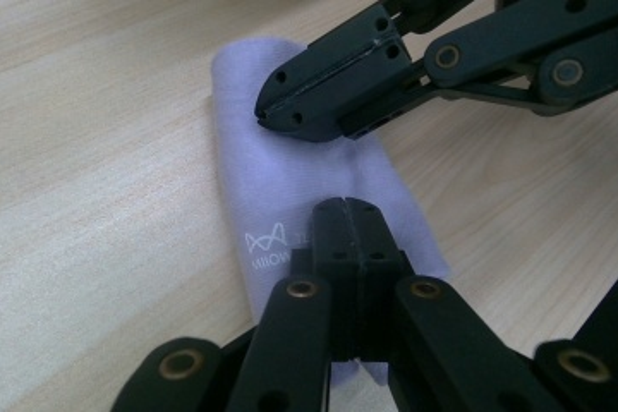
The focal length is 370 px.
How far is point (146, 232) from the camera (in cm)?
11.3
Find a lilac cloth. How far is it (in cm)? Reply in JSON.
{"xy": [284, 174], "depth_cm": 9.3}
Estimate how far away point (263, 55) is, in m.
0.10
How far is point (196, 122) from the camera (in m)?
0.12
